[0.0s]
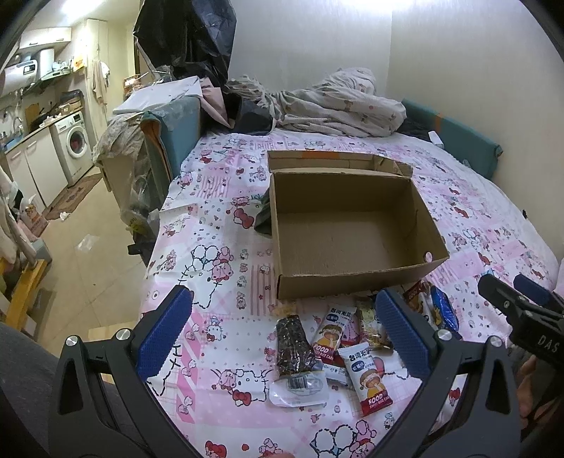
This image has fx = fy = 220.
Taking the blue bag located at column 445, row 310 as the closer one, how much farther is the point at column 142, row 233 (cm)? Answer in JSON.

{"value_cm": 45.5}

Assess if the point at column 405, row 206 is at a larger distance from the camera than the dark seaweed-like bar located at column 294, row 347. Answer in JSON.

{"value": true}

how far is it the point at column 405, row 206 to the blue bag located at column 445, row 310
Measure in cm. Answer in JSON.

{"value_cm": 23.2}

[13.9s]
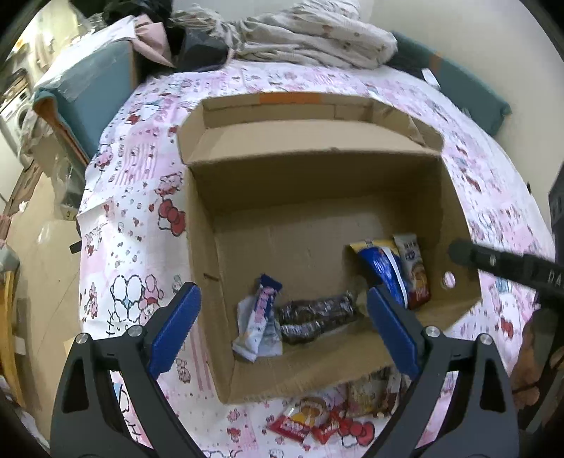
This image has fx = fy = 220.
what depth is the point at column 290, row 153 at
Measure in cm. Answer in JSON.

{"value_cm": 16.9}

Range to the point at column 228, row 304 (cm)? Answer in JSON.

{"value_cm": 21.8}

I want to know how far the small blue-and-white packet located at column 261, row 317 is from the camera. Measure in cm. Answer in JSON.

{"value_cm": 20.2}

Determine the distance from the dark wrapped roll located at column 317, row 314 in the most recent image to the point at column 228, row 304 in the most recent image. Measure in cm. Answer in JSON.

{"value_cm": 9.7}

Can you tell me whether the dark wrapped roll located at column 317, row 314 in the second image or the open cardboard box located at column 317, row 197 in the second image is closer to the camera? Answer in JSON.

{"value": "dark wrapped roll"}

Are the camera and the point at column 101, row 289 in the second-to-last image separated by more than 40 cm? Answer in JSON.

{"value": true}

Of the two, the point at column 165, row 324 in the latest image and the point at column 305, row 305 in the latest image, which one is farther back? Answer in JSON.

{"value": "point at column 305, row 305 in the latest image"}

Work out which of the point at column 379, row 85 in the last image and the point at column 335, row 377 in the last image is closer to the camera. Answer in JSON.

{"value": "point at column 335, row 377 in the last image"}

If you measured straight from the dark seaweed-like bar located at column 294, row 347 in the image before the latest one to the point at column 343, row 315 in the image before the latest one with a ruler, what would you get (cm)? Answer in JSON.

{"value_cm": 8.8}

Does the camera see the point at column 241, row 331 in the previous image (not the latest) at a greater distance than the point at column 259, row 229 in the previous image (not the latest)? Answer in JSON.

{"value": false}

